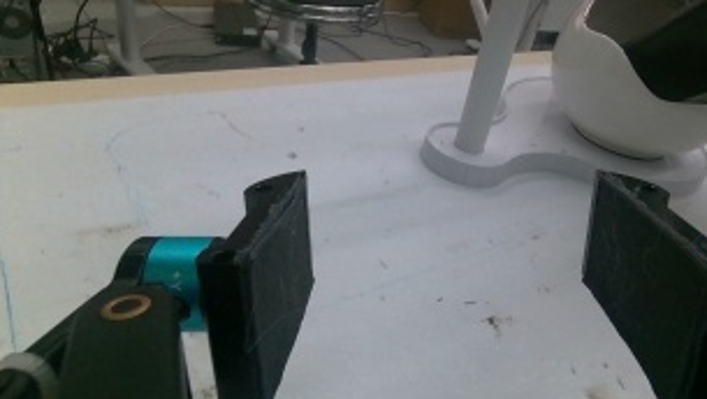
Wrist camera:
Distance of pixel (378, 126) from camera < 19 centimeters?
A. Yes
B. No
B
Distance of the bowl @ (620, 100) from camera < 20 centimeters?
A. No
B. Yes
A
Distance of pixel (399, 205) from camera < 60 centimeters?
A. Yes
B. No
A
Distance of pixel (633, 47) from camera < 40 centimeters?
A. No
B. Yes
B
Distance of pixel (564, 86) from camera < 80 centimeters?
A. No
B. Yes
B
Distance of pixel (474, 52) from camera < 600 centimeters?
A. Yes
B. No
A
